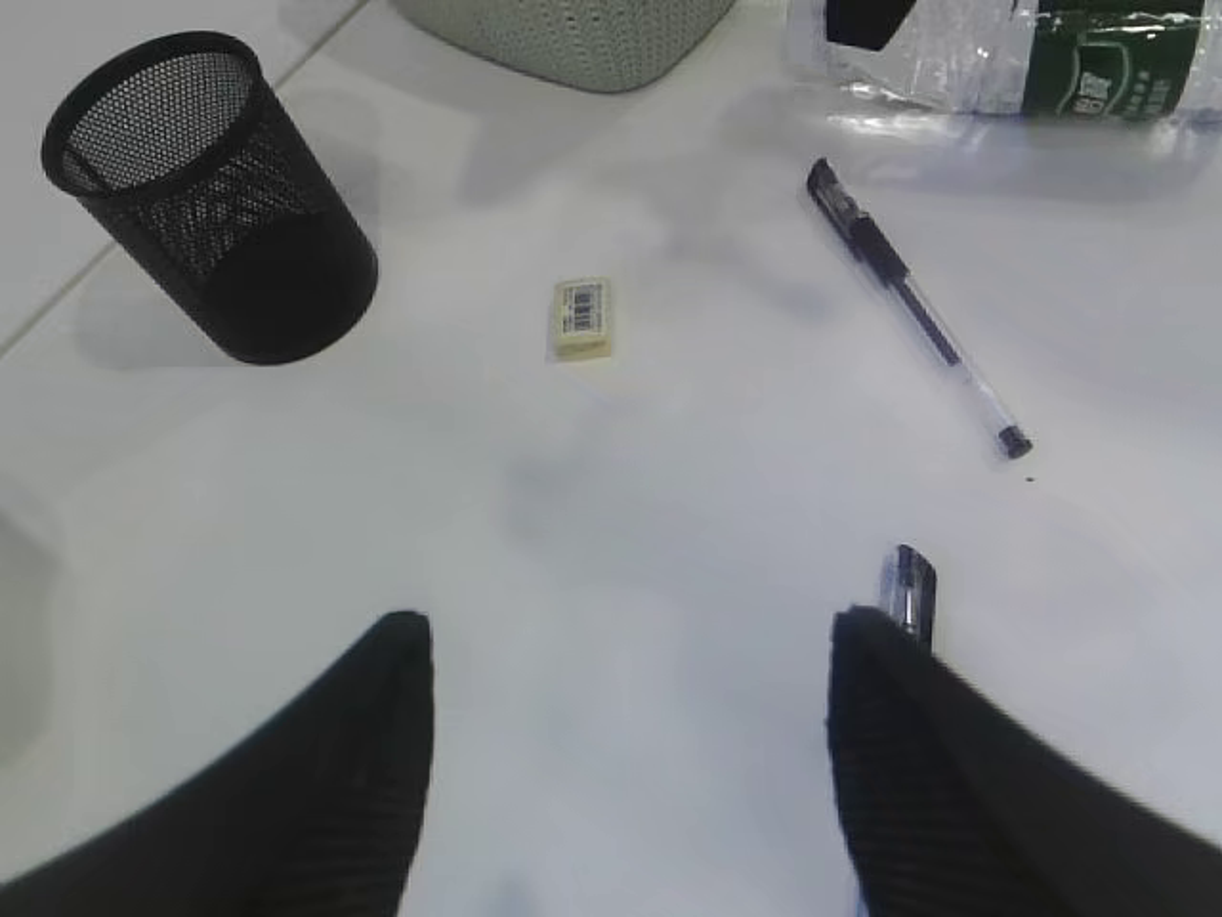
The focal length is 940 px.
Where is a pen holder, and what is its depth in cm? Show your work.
Pixel: (176, 144)
Opposite edges: (148, 273), (293, 126)
Size in the image = √((293 − 148)² + (273 − 126)²) = 206 px
Physical size ≈ 7.8 cm
Distance = focal length × physical size / size in the image = 940 × 7.8 / 206 = 35.6 cm
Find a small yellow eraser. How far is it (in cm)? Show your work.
Pixel: (583, 300)
Opposite edges: (552, 319), (610, 319)
Size in the image = 610 − 552 = 58 px
Physical size ≈ 2.3 cm
Distance = focal length × physical size / size in the image = 940 × 2.3 / 58 = 37.3 cm
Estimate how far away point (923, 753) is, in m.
0.09
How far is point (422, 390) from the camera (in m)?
0.38
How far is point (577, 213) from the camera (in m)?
0.41
